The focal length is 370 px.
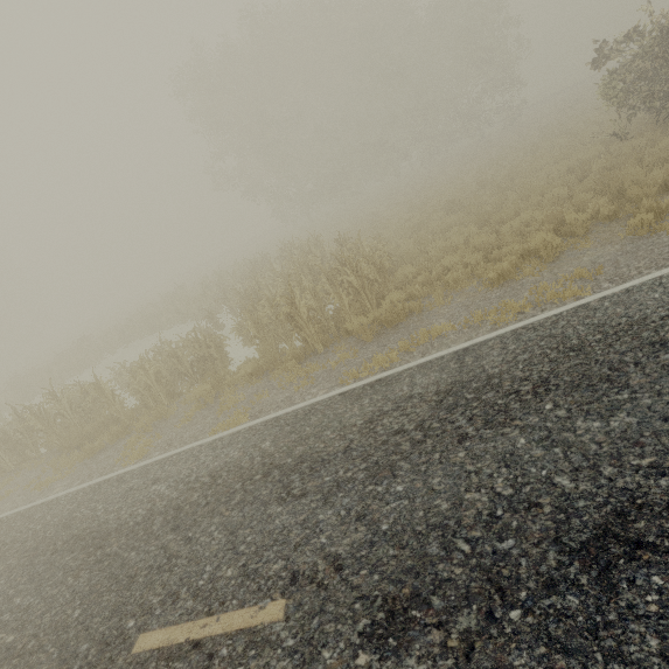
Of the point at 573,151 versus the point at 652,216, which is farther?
the point at 573,151

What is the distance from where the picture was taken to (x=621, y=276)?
6142mm

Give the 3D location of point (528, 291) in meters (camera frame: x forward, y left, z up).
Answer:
(7.17, -3.77, 0.85)

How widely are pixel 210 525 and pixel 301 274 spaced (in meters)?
7.84

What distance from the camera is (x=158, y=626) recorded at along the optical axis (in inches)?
161

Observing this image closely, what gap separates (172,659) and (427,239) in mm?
11958

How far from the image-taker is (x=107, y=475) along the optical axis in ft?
27.0

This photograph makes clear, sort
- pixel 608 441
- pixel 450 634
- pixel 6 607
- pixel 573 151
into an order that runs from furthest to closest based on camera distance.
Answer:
pixel 573 151, pixel 6 607, pixel 608 441, pixel 450 634

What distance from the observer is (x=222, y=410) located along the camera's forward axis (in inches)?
348

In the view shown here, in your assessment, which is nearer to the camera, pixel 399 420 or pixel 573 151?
pixel 399 420

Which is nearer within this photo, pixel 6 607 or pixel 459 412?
pixel 459 412

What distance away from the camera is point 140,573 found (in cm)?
492

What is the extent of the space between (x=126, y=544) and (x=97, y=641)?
141 cm

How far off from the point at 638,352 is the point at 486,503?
2.64 meters

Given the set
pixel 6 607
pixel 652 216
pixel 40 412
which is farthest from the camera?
pixel 40 412

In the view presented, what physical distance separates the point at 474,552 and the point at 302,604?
1639 millimetres

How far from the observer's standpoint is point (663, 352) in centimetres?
413

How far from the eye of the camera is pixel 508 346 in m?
5.62

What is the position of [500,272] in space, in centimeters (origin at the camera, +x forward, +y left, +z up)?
(792, -357, 134)

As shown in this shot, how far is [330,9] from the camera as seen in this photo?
101 ft

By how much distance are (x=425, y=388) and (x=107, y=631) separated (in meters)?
4.81
